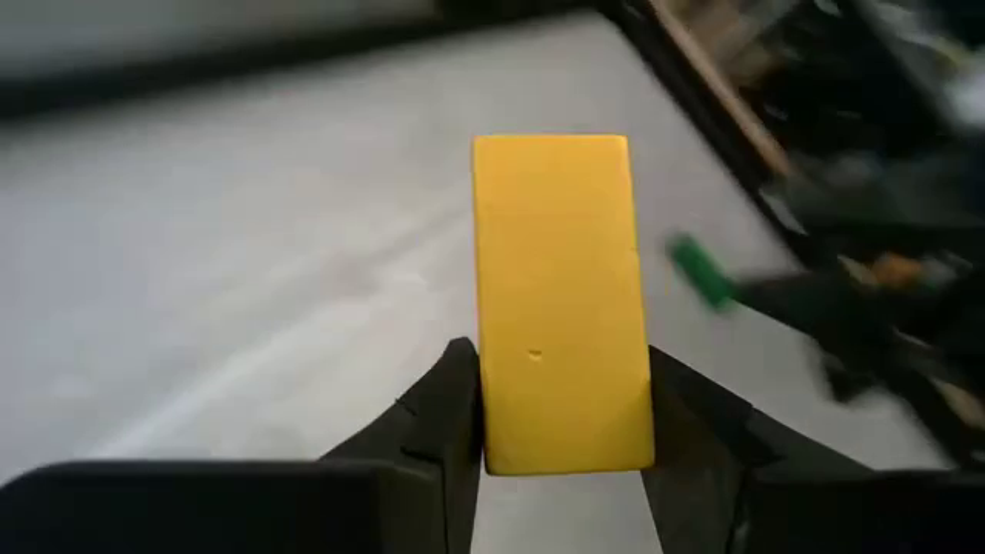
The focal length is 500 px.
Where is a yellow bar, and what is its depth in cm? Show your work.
Pixel: (559, 300)
Opposite edges: (550, 136), (570, 472)
Apparent size = sqrt((570 - 550)^2 + (472 - 136)^2) = 337 px
Actual size ≈ 6.2 cm
Distance from the camera = focal length * actual size / apparent size = 500 * 6.2 / 337 = 9.2 cm
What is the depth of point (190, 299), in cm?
22.4
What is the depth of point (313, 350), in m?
0.244
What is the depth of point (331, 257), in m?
0.269
